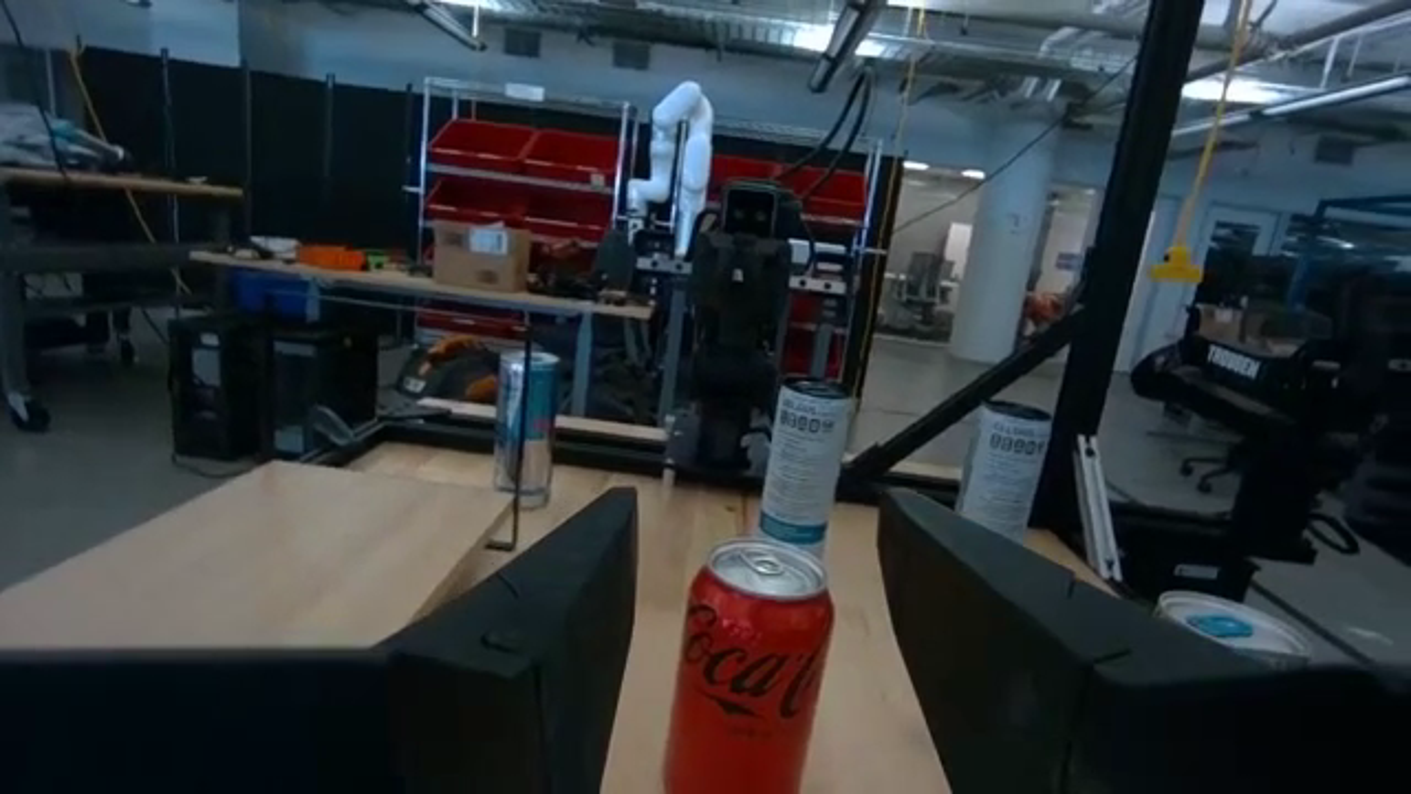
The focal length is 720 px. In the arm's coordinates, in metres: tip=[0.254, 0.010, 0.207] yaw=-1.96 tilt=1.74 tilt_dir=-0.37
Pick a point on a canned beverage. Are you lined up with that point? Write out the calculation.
Canned beverage: at (757, 631)
Where the gripper would land if lowered vertically: below the image
Gap right in the image: about 0.022 m
Gap up in the image: about 0.155 m
Image right, in the arm's axes = (cos(yaw), sin(yaw)) = (cos(-1.96), sin(-1.96)) = (-0.379, -0.925)
Image up, in the arm's axes = (-sin(yaw), cos(yaw)) = (0.925, -0.379)
Move = gap right * image right + gap up * image up = 0.022 * (-0.379, -0.925) + 0.155 * (0.925, -0.379) = (0.135, -0.079) m
Target = tip + move = (0.254, 0.010) + (0.135, -0.079) = (0.389, -0.069) m
Distance to move = sqrt(0.135^2 + (-0.079)^2) = 0.156 m
Lined up (within 0.02 m)? 0.156 >= 0.02, so no
